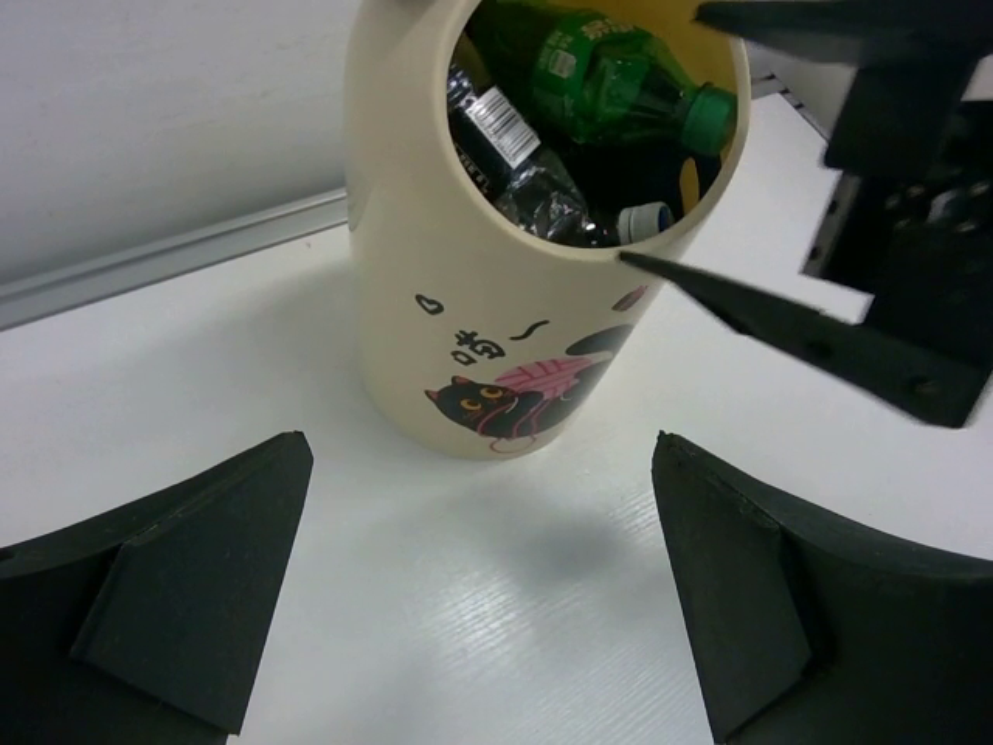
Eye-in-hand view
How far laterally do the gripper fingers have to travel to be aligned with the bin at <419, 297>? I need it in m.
0.03 left
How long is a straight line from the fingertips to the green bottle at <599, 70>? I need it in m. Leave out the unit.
0.23
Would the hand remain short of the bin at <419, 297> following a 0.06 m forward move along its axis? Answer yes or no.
Yes.
